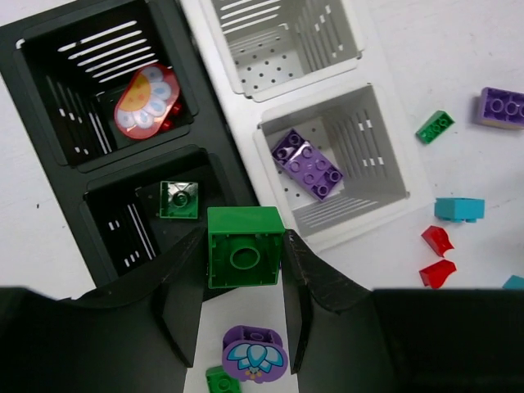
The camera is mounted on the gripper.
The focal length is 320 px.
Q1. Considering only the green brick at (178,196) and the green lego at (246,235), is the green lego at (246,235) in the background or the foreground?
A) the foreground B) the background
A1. A) the foreground

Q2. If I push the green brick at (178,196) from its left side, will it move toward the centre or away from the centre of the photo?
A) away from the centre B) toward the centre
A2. B) toward the centre

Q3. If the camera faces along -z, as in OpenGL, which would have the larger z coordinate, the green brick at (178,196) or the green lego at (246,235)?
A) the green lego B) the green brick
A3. A) the green lego

